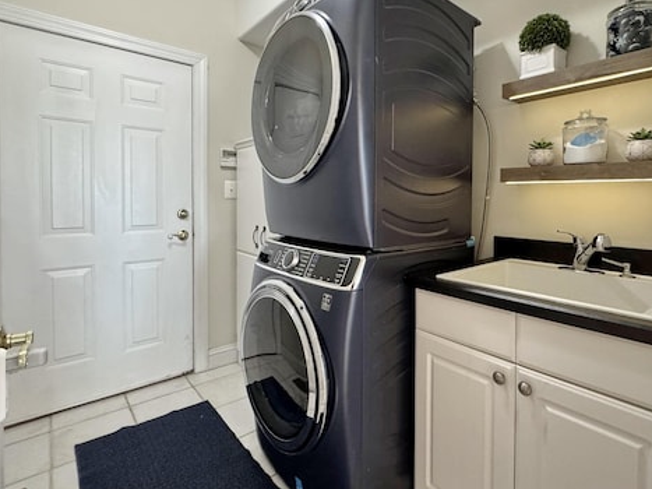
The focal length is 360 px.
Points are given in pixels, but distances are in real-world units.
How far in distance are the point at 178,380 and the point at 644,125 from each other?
284cm

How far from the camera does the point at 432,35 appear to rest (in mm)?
1307

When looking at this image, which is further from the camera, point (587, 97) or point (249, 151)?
point (249, 151)

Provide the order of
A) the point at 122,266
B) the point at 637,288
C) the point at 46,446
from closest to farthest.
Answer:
the point at 637,288 < the point at 46,446 < the point at 122,266

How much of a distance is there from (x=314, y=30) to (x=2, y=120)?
1723mm

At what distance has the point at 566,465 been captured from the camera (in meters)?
0.91

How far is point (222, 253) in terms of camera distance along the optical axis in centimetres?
268

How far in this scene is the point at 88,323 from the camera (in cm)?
233

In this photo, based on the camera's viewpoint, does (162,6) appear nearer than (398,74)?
No

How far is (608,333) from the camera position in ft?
2.58

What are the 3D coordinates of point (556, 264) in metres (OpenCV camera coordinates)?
(0.94, 0.08, 1.38)

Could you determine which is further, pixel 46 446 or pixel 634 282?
pixel 46 446

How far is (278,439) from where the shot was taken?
148 centimetres

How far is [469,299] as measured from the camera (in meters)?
1.08

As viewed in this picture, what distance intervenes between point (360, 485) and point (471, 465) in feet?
1.18

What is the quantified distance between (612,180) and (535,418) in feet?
2.82

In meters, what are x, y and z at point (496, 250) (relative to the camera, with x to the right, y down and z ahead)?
(0.81, 0.03, 1.63)

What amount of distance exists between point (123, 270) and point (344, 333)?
5.68 feet

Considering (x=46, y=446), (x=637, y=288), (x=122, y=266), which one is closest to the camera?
(x=637, y=288)

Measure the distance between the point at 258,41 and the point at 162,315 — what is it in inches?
77.7

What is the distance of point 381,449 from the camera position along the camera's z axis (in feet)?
4.29

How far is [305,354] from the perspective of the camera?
1.29 metres

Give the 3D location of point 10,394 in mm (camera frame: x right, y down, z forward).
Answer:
(-1608, 757, 2228)
